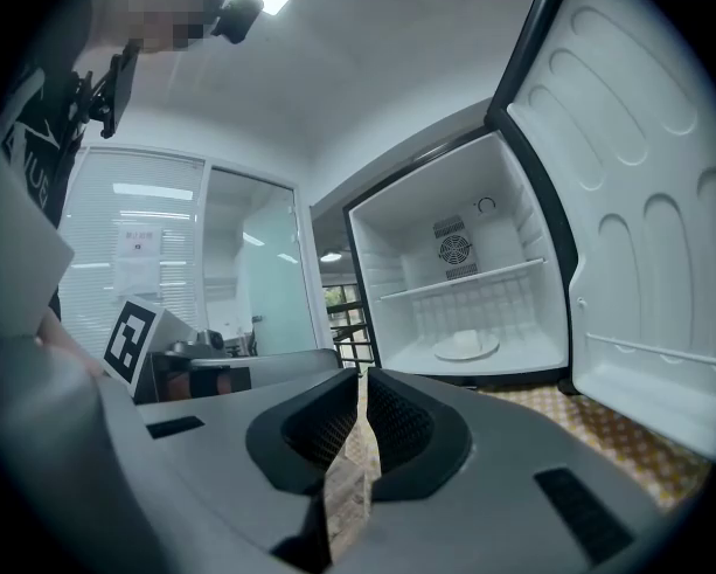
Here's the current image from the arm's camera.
What's the depth of the surface at (x=277, y=230) in this frame? Measure in inches. No need to be exact.
65
Which is nearer to us in this shot, the surface at (x=373, y=153) or the plate at pixel (x=466, y=346)?
plate at pixel (x=466, y=346)
Any idea how far the plate at pixel (x=466, y=346) is from the surface at (x=498, y=166)? Measure in inches. No need to be exact.
15
What is the depth value of the surface at (x=470, y=212)? Measure in inches. No need to be exact.
17
Is the surface at (x=384, y=156) more remote from the camera than the surface at (x=498, y=166)?
Yes
Please identify which of the surface at (x=467, y=246) and the surface at (x=289, y=163) is nearest the camera.
surface at (x=467, y=246)
Measure the surface at (x=373, y=153) to the surface at (x=277, y=230), straight line. Measure in inches. No need to be exact.
46
